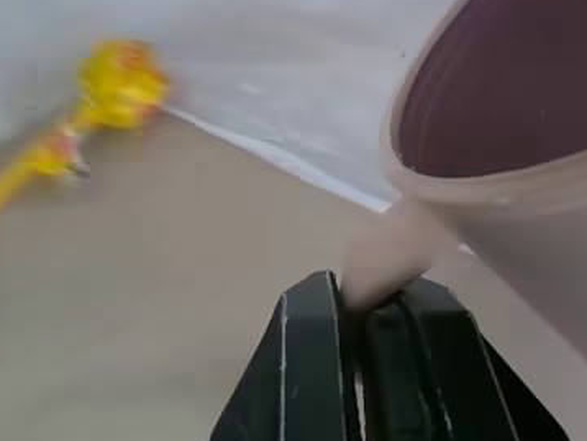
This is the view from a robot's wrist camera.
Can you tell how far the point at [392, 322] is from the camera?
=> approx. 0.077 m
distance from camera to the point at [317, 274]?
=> approx. 0.089 m
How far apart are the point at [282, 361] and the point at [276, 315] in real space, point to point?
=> approx. 0.010 m
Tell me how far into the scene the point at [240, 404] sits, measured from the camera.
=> approx. 0.068 m
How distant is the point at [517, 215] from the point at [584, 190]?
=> approx. 0.007 m
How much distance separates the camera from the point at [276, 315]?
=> approx. 0.079 m
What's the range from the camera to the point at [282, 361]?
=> approx. 0.070 m
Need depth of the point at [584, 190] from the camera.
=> approx. 0.057 m
